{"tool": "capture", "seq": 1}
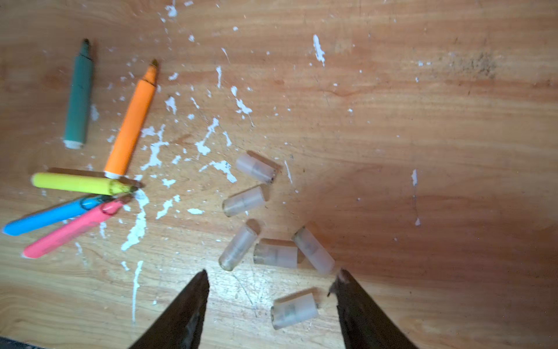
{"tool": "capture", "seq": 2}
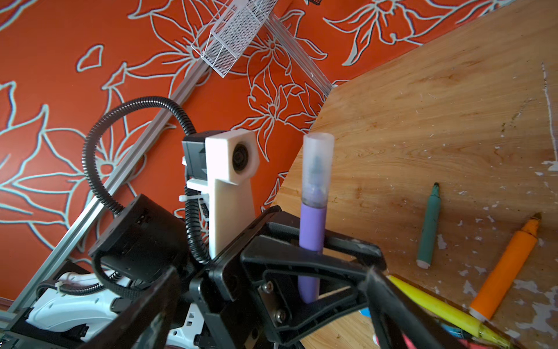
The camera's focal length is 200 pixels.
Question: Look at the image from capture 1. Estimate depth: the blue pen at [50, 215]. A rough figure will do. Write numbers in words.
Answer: Twenty centimetres

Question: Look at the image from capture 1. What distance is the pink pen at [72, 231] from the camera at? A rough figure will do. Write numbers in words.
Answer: Nineteen centimetres

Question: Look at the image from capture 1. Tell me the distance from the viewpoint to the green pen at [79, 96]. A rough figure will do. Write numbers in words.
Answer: Twenty-two centimetres

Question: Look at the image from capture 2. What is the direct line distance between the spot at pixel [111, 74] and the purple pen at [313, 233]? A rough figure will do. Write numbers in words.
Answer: Sixty-six centimetres

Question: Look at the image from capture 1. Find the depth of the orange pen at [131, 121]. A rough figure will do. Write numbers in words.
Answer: Twenty centimetres

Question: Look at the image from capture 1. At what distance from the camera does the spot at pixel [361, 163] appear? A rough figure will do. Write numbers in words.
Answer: Seventeen centimetres

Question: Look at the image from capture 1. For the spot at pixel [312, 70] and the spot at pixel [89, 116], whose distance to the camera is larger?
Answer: The spot at pixel [89, 116]

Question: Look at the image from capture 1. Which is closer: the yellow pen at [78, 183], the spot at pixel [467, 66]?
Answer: The spot at pixel [467, 66]

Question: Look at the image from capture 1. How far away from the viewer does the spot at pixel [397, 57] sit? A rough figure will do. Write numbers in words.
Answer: Eighteen centimetres

